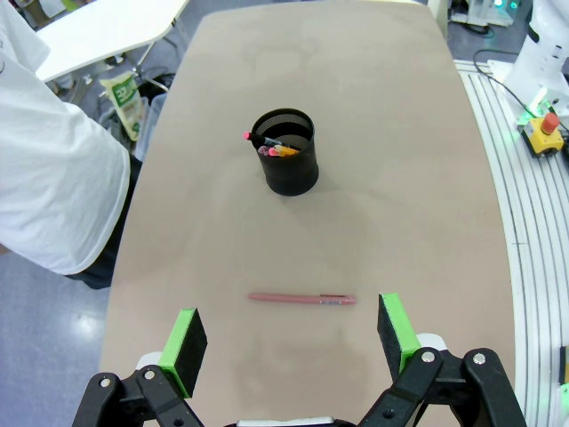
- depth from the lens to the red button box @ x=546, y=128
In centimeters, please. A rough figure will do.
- 52 centimeters
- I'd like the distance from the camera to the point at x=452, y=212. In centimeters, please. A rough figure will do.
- 43 centimeters
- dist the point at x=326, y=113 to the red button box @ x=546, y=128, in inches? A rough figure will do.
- 20 inches
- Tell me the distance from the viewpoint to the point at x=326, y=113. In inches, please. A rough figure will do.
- 21 inches
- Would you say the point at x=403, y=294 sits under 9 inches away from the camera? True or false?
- false
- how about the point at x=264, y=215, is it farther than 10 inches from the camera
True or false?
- true
